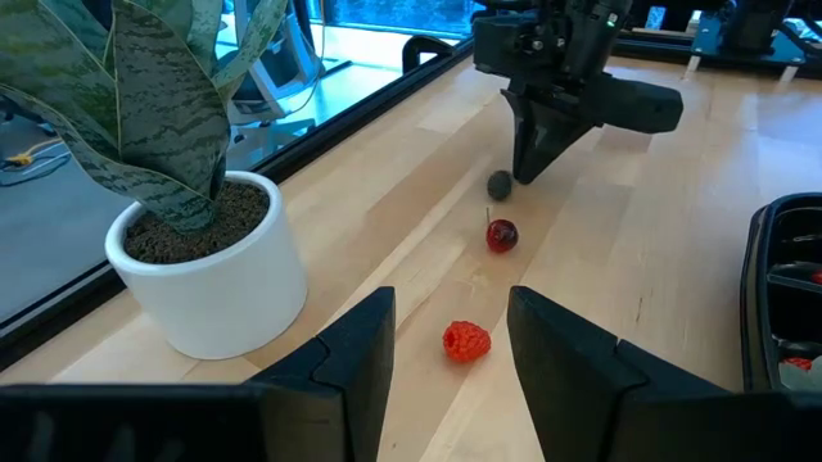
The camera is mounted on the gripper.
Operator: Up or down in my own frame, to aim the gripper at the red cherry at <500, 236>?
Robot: Go down.
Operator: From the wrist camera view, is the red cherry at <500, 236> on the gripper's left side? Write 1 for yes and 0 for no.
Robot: 0
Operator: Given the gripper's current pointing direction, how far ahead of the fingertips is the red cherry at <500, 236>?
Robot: 182 mm more.
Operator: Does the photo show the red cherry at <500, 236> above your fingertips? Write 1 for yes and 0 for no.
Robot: 1.
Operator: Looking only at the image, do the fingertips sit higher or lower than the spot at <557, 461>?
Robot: In the image, the fingertips appear higher than the spot at <557, 461>.
